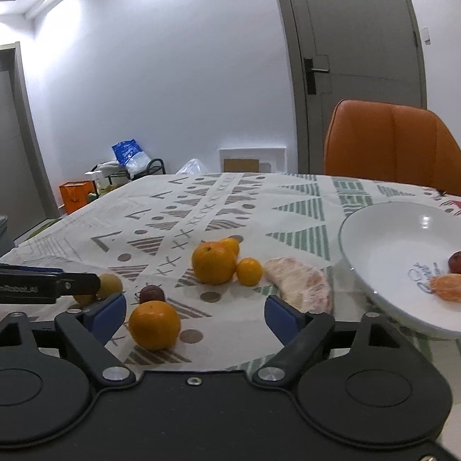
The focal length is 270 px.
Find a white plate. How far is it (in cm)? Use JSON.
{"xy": [364, 241], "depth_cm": 23.1}
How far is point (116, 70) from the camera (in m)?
1.755
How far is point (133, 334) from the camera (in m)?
0.182
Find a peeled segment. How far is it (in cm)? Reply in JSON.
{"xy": [300, 285], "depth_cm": 20.6}
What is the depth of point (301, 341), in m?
0.070
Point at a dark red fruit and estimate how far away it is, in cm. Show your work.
Location: (151, 293)
Edges: (138, 294), (164, 292)
Size in pixels = √((164 - 138)² + (294 - 292)²) = 26 px
Real size ≈ 2.2 cm
Depth = focal length · real size / size in pixels = 270 · 2.2 / 26 = 22.8 cm
